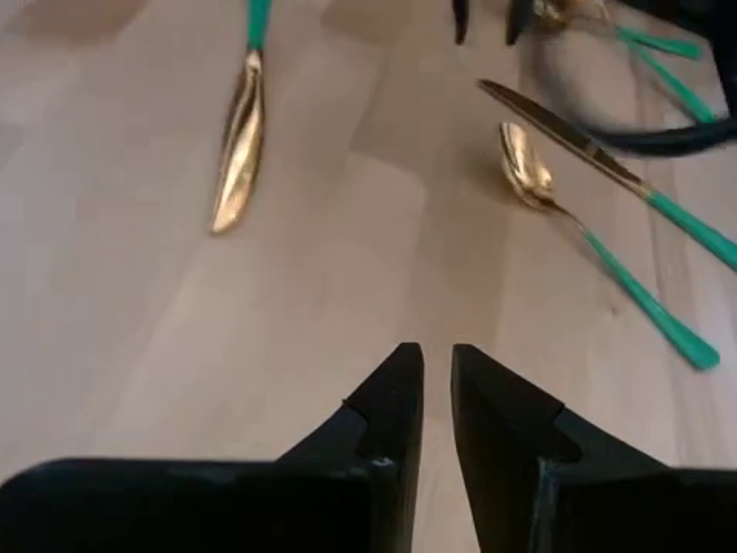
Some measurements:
Q: In the actual world, the knife near [240, 146] is how far from the spoon near [532, 169]? Round it.
A: About 16 cm, straight-line.
Q: the knife near [240, 146] further than 12 cm from cam
Reply YES or NO.
A: YES.
Q: Tell me the distance between the camera and the spoon near [532, 169]. Round it.
A: Roughly 29 cm.
Q: What distance separates the surface at [438, 438] from the camera? Round it.
A: Approximately 20 cm.
Q: How far is the surface at [56, 198] from where the picture was taken? Round it.
A: About 21 cm from the camera.
Q: distance the surface at [710, 324] and the surface at [347, 351]
Round it.
A: roughly 21 cm
Q: From the camera, how far is the surface at [710, 324]? Round it.
A: Close to 27 cm.
Q: Let me check the distance from the surface at [56, 198] to the surface at [561, 22]. Round it.
A: Roughly 39 cm.
